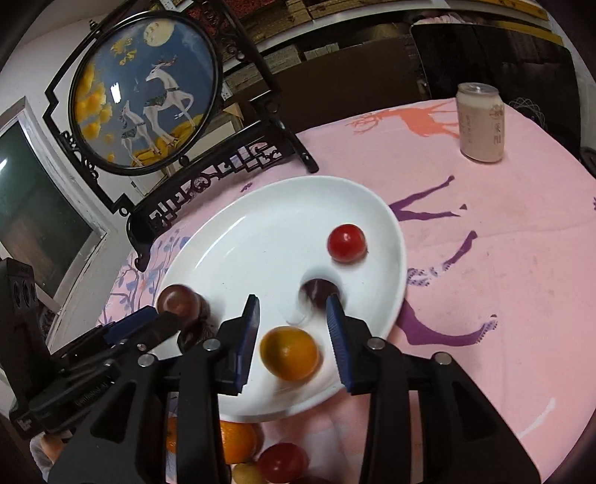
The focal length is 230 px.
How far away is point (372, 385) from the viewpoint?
6.3cm

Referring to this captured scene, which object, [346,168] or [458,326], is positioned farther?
[346,168]

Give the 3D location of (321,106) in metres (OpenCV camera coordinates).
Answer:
(0.117, -0.611, 0.888)

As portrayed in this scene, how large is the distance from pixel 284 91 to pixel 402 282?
1038 millimetres

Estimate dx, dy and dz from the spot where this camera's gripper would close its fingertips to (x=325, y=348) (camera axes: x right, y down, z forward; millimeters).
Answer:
(20, 37, 18)

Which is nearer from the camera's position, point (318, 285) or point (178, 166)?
point (318, 285)

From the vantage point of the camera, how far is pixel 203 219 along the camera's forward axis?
381 mm

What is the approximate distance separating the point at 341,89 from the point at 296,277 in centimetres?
93.5

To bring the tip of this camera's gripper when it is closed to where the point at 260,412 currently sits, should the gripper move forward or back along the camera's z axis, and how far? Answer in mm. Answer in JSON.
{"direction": "back", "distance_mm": 21}

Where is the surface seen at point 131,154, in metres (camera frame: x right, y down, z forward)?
(-0.291, -0.158, 0.309)

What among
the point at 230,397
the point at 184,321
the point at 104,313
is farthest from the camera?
the point at 104,313

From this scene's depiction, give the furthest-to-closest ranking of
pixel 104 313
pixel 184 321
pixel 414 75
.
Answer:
1. pixel 414 75
2. pixel 104 313
3. pixel 184 321

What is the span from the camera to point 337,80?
0.781 meters

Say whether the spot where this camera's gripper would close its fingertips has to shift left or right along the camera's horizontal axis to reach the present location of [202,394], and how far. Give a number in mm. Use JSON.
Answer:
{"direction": "left", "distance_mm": 28}

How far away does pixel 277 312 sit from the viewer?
0.611ft

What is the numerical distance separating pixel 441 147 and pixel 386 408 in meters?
0.315

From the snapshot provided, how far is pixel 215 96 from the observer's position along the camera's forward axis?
299mm

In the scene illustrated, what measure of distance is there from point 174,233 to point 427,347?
0.427 m

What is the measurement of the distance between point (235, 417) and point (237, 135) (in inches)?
14.94

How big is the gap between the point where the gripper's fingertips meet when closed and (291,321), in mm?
52

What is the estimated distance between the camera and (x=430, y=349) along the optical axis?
0.389ft

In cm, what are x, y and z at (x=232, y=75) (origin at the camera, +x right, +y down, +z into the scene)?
(-30.7, -83.3, 88.0)

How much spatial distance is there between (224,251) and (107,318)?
1.078ft

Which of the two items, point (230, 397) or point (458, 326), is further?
point (230, 397)

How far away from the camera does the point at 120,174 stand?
31.8 cm

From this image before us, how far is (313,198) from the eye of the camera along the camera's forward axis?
25.0cm

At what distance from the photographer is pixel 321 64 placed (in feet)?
2.452
